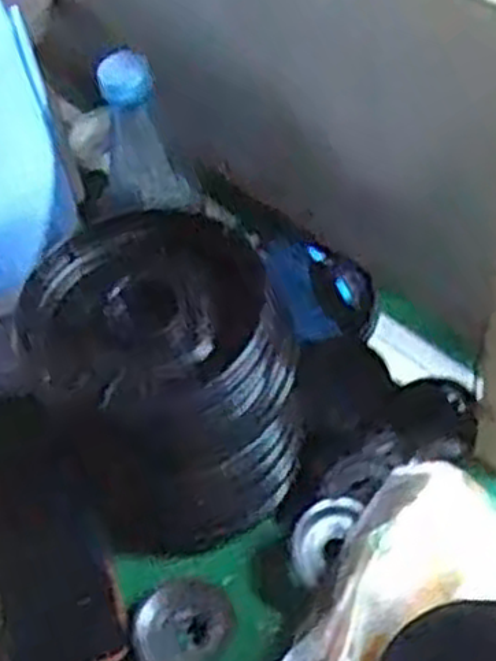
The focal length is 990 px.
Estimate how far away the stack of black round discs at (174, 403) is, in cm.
59.5
